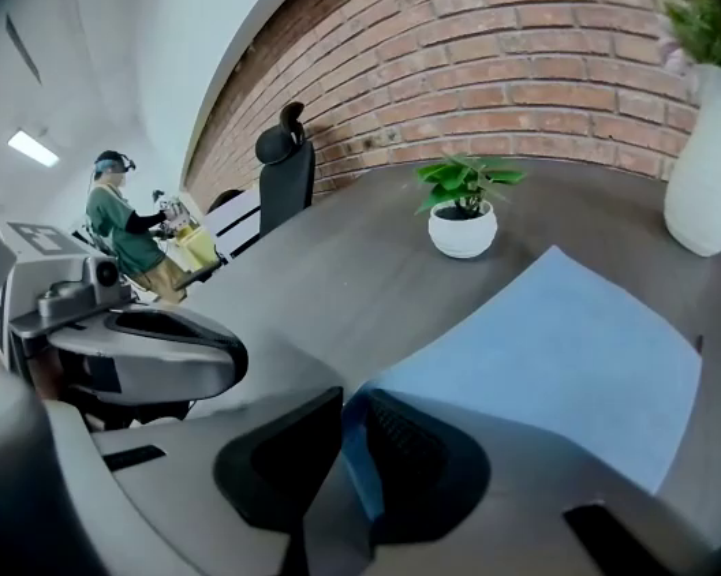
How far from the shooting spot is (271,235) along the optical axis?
0.447 m

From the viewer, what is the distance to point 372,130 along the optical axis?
0.550 m

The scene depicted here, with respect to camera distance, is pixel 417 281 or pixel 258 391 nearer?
pixel 258 391

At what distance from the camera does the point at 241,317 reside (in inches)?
9.08

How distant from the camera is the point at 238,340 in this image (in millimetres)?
103

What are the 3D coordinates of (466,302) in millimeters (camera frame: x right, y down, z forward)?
(80, 11, 145)

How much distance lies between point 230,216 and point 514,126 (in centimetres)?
116.7

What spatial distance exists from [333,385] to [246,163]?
1.465m

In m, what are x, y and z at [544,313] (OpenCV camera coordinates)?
(0.133, 0.018, 0.120)

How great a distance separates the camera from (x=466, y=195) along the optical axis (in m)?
0.131

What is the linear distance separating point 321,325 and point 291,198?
541 millimetres

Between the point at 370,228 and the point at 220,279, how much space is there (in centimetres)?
30.3

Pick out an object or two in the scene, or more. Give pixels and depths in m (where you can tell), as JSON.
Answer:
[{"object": "pot", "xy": [460, 232], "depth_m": 0.155}, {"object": "flowers", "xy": [699, 8]}, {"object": "vase", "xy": [705, 157]}, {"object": "brick wall", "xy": [500, 55]}]

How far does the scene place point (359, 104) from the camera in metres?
0.505

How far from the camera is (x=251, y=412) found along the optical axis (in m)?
0.130

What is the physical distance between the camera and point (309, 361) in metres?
0.152

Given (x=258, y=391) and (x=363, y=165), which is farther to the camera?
(x=363, y=165)

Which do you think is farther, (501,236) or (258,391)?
(501,236)
